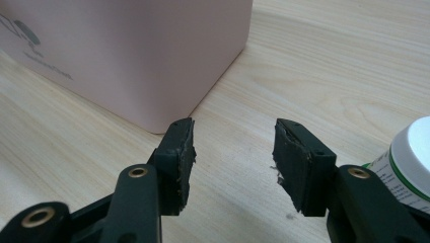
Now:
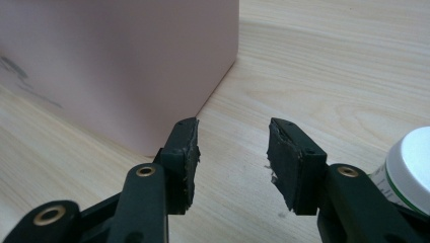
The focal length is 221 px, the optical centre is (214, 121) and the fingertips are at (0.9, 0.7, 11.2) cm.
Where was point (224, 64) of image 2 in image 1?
[232, 53]
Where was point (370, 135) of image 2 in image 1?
[372, 127]
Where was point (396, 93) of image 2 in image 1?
[399, 90]
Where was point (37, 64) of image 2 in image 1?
[54, 29]
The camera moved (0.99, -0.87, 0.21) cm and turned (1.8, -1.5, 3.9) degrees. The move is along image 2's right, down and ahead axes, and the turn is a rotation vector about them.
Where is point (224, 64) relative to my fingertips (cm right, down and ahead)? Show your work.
Match in image 1: (232, 53)
Lens distortion: small
With the camera's turn undone = (232, 53) rotated by (-1.8, 1.5, -3.9) degrees = (233, 59)
Shift in x = 233 - 224 = 9 px, too small to triangulate
Depth ≈ 20.1 cm
Right of the camera = (x - centre x) · depth / focal length = (224 - 214) · 20.1 / 221 = 0.9 cm
Down from the camera = (y - centre y) · depth / focal length = (64 - 121) · 20.1 / 221 = -5.2 cm
Offset = (right, down, depth) - fingertips = (0.9, -5.2, 20.1) - (0.9, 0.7, 11.2) = (0.0, -5.9, 8.9) cm
Is that point where the fingertips would close? no
